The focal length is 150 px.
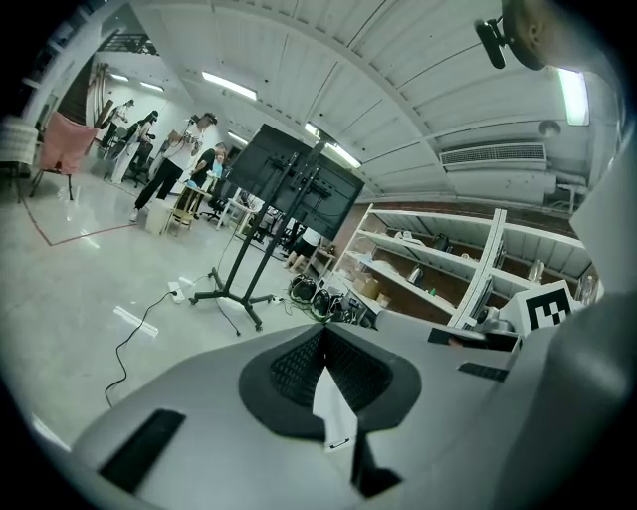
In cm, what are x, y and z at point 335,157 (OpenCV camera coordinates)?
(34.2, -218.7, 316.8)

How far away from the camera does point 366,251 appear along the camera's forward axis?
3.21m

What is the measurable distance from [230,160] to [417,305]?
6964mm

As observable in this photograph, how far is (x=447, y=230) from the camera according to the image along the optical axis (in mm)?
1623

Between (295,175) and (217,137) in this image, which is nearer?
(295,175)

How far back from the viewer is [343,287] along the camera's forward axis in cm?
323.4

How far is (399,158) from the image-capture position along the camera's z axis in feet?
7.32

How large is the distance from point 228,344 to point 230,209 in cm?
381.1

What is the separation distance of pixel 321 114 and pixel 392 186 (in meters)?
2.19

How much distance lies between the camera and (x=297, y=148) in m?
1.28

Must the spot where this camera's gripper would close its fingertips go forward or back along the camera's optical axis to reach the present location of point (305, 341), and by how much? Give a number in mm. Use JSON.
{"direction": "back", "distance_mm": 29}

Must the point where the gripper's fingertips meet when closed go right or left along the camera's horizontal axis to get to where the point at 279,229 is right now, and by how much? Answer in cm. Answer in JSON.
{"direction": "left", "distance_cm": 36.0}

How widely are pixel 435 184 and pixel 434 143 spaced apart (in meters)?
0.91

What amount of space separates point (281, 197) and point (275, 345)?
4.411 ft

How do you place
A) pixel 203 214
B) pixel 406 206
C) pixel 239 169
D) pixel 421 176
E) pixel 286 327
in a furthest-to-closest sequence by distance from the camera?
pixel 203 214, pixel 406 206, pixel 421 176, pixel 286 327, pixel 239 169

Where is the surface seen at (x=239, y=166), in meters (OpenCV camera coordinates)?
(-0.756, -0.788, 1.189)

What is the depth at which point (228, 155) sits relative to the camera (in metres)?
4.62

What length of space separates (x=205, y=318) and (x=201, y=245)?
4.904 feet

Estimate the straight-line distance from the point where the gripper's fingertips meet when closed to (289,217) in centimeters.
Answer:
119.5

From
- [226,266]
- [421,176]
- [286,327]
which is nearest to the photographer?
[286,327]

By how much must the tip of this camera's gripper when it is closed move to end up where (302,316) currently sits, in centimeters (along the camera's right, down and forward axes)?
(-25.5, 78.0, 174.5)

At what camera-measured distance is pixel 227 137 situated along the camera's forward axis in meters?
3.93

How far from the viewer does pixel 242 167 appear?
1195 millimetres

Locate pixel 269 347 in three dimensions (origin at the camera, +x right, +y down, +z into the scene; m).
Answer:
(-0.028, 0.051, 0.071)

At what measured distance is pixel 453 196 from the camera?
189.5cm

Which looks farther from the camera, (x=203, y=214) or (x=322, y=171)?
(x=203, y=214)

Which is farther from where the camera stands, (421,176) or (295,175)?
(421,176)
